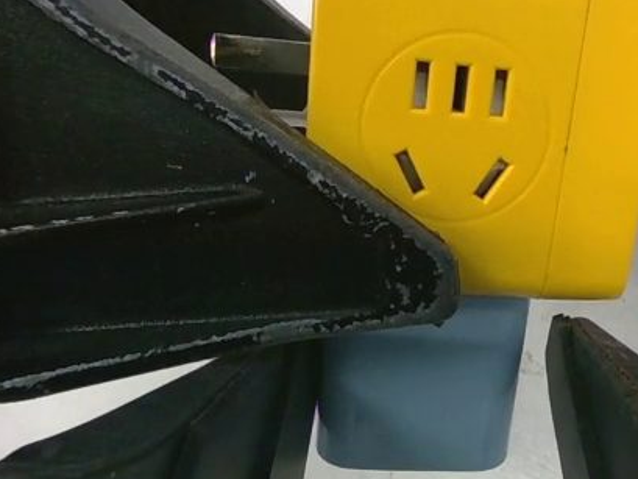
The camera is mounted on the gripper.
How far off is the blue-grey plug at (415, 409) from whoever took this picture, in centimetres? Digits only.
13.4
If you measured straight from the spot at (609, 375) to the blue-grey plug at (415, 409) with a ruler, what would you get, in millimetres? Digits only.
47
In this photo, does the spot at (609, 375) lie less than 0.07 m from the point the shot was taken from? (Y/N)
N
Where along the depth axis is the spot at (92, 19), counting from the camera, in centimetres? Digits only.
9.4
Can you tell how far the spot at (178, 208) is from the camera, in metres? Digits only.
0.105
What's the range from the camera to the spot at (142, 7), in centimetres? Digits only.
18.4
